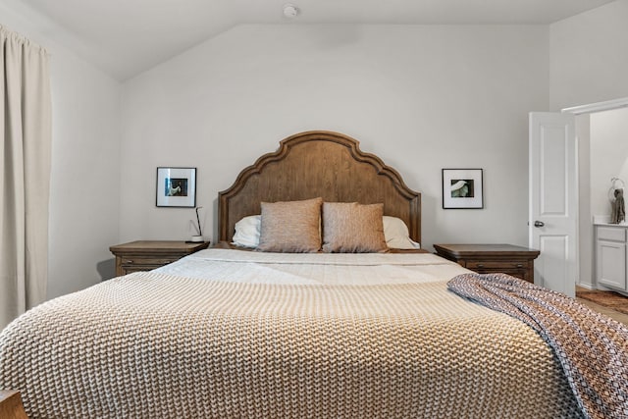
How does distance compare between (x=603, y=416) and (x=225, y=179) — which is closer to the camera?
(x=603, y=416)

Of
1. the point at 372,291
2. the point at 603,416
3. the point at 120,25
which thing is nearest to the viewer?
the point at 603,416

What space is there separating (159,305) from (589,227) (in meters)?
5.04

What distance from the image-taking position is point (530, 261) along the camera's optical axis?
109 inches

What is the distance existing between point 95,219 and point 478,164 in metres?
3.40

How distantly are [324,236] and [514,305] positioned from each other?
1.64m

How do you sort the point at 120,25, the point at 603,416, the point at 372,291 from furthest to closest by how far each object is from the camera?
the point at 120,25
the point at 372,291
the point at 603,416

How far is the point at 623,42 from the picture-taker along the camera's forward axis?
2.91m

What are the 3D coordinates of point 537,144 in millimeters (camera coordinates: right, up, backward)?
(1912, 555, -3049)

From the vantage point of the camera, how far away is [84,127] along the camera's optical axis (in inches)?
112

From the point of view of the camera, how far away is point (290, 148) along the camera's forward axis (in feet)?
10.4

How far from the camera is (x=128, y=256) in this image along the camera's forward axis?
2.72 metres

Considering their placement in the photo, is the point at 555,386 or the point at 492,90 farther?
the point at 492,90

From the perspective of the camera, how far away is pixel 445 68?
3291 millimetres

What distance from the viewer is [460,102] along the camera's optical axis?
3281mm

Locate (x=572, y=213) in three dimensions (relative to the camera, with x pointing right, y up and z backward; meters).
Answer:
(2.23, -0.03, -3.07)

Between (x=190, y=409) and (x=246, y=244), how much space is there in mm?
1874

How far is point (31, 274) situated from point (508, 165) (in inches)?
150

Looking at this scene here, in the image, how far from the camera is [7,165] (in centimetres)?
212

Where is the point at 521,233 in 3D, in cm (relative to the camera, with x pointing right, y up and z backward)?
(192, -22, -330)

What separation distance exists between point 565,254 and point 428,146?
1492 mm

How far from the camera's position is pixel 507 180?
3.30 meters
